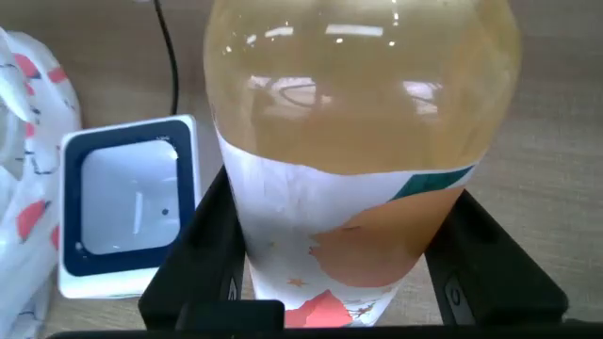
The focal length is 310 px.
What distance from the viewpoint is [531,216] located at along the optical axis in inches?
8.78

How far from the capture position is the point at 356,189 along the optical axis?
63 mm

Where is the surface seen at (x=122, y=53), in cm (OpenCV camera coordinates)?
(-17.9, -11.4, 31.0)

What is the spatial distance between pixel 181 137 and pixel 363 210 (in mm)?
158

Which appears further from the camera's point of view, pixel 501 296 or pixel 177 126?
pixel 177 126

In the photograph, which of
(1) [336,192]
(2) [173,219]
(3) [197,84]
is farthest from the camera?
(3) [197,84]

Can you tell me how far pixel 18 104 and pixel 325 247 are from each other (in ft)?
0.743

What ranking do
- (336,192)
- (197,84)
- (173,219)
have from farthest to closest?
(197,84)
(173,219)
(336,192)

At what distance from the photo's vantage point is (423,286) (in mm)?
215

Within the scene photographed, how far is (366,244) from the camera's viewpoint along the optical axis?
76mm

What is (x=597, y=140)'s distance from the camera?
236mm

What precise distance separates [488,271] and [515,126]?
0.224 m

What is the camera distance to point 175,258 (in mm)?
76

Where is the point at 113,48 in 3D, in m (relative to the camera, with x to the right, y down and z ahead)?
(-0.191, -0.120, 0.313)

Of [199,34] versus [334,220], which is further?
[199,34]

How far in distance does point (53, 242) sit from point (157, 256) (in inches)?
3.76

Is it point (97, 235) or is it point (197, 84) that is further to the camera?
point (197, 84)

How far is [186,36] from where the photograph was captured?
30.6cm

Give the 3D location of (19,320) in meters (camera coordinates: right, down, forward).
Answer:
(-0.187, 0.104, 0.203)

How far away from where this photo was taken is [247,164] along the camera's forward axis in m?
0.067

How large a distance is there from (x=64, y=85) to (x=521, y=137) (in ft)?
1.167

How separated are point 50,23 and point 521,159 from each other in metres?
0.476

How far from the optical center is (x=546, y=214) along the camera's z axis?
0.223 m
